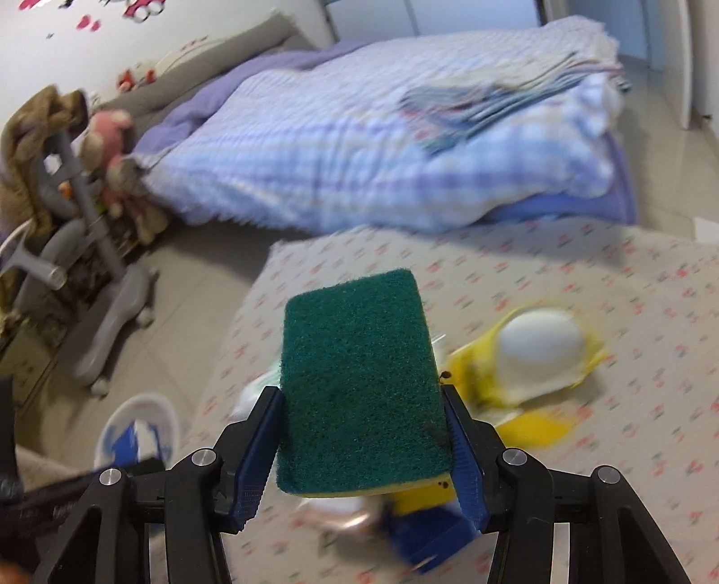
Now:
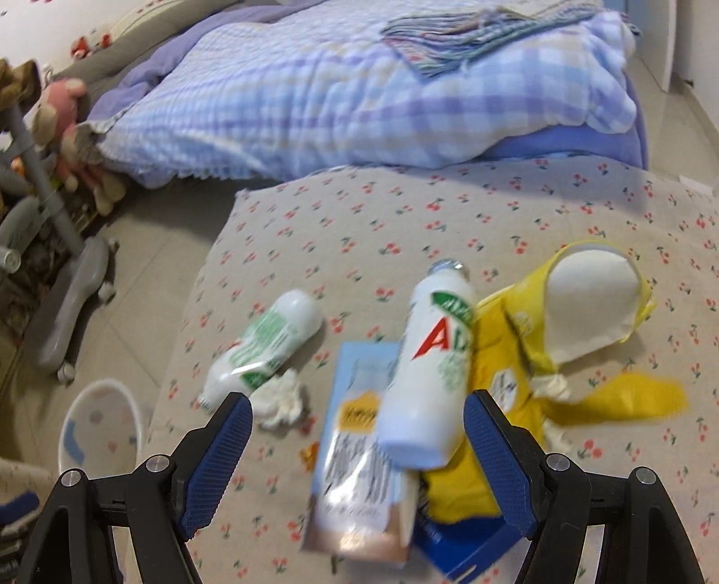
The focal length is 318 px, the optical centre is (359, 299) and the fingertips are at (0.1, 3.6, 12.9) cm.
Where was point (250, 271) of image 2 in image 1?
[279, 315]
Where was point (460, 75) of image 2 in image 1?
[457, 152]
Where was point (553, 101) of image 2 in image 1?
[534, 174]
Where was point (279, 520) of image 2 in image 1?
[284, 510]
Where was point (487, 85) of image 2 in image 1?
[478, 162]
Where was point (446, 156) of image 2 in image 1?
[447, 223]
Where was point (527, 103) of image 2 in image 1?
[511, 178]
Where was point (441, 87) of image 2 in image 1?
[442, 163]
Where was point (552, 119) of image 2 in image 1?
[535, 190]
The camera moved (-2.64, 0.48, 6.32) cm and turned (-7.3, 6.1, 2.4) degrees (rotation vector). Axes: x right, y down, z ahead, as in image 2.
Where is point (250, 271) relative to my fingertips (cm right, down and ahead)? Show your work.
Match in image 1: (279, 315)
Lens distortion: small
Without the rotation = (279, 315) rotated by (7.3, -6.1, -2.4) degrees = (242, 278)
Parallax in x = 242 - 250 = -8 px, too small to triangulate
Depth ~ 30.2 cm
Right of the camera ~ -10.9 cm
Down from the camera ~ -2.8 cm
Offset = (right, down, depth) - fingertips = (-10.9, -2.8, 30.2) - (0.1, 3.6, 12.9) = (-11.0, -6.4, 17.3) cm
Between the fingers? no
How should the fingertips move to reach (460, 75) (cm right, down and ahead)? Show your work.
Match in image 1: (457, 152)
Lens distortion: too large to triangulate
Depth ~ 22.1 cm
Right of the camera ~ 9.0 cm
Down from the camera ~ -19.9 cm
Offset = (right, down, depth) - fingertips = (9.0, -19.9, 22.1) - (0.1, 3.6, 12.9) = (8.9, -23.5, 9.2) cm
Between the fingers? no
